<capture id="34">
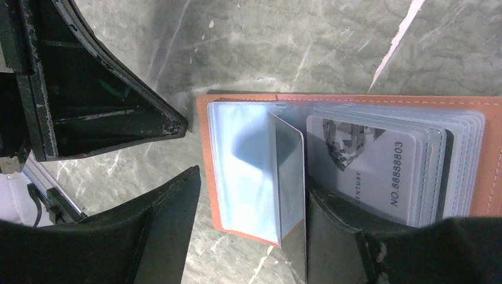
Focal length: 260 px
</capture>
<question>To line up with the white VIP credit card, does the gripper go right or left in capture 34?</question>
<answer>right</answer>
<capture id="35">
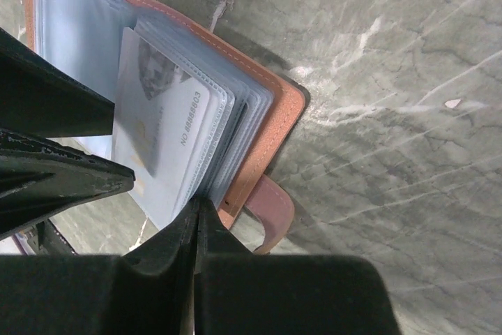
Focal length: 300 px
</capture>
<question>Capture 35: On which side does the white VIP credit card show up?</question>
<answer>left</answer>
